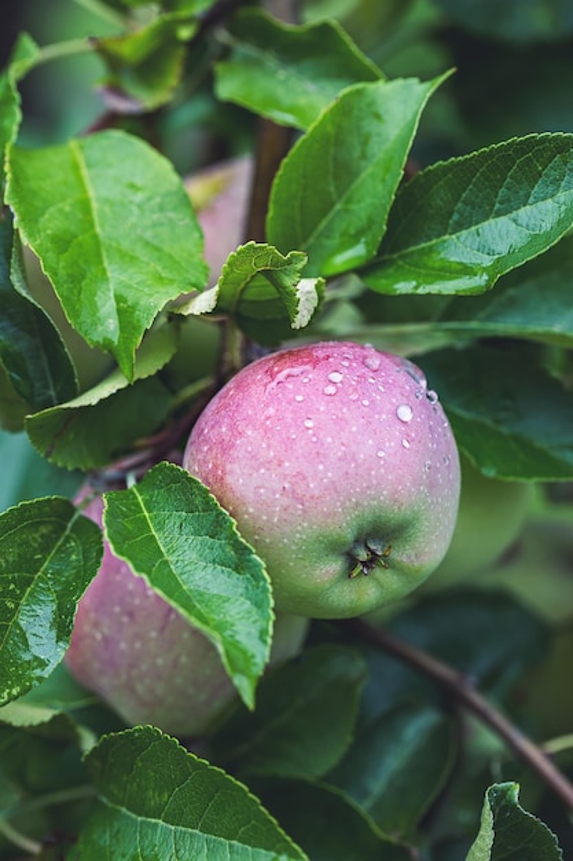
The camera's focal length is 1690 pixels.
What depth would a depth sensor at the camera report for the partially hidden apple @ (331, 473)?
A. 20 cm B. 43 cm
B
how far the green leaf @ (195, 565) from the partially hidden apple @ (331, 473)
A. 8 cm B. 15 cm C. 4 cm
C
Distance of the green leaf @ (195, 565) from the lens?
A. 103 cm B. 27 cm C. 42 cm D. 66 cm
C
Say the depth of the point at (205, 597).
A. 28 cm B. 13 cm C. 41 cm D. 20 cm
C
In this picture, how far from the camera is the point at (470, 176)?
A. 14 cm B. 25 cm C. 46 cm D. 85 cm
C
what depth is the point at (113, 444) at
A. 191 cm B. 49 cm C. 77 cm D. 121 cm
B
